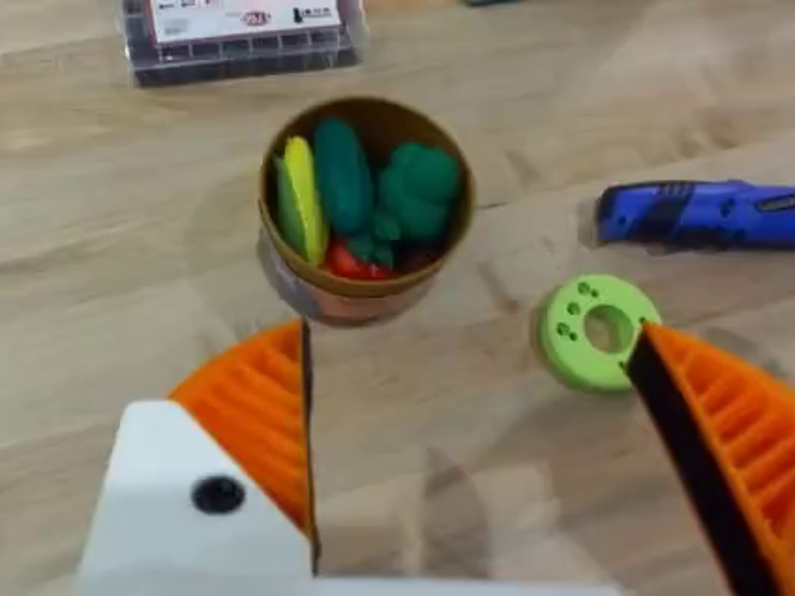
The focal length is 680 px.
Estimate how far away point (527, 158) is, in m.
0.53
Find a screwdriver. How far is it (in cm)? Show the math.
Position in the image: (689, 214)
Edge pixels: (735, 180), (735, 246)
Span in the image = 246 − 180 = 66 px
Actual span ≈ 4.8 cm
Distance = focal length × actual span ÷ span in the image = 680 × 4.8 ÷ 66 = 49.5 cm
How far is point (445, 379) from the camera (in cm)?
46.6
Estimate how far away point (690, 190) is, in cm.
49.5
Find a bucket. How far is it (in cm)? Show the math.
Position in the image: (342, 300)
Edge pixels: (366, 98), (366, 321)
Span in the image = 321 − 98 = 223 px
Actual span ≈ 14.3 cm
Distance = focal length × actual span ÷ span in the image = 680 × 14.3 ÷ 223 = 43.6 cm
